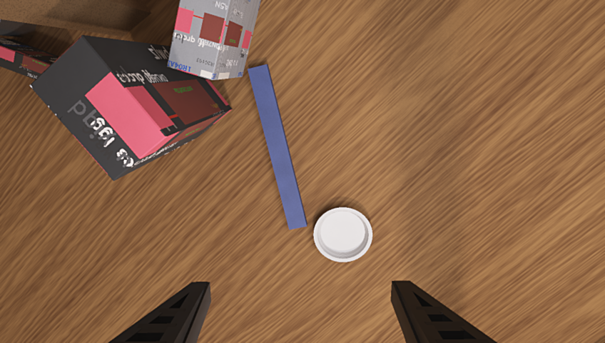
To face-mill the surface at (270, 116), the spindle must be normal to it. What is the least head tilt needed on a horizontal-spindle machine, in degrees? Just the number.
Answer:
90
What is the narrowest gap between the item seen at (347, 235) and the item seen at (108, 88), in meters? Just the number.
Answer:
0.142
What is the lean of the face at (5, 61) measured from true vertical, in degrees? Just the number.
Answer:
90
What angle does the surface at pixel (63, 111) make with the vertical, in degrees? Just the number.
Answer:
90
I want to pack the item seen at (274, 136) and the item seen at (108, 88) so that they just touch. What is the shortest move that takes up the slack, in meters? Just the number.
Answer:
0.027
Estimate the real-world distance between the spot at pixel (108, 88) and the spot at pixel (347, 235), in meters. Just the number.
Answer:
0.280
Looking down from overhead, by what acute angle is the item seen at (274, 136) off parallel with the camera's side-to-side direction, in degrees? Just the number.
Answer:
77
